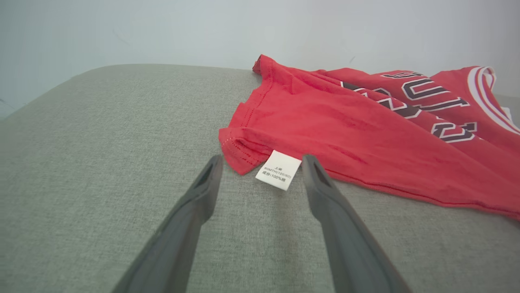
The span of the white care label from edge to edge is 25 mm.
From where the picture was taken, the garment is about 198 mm away.
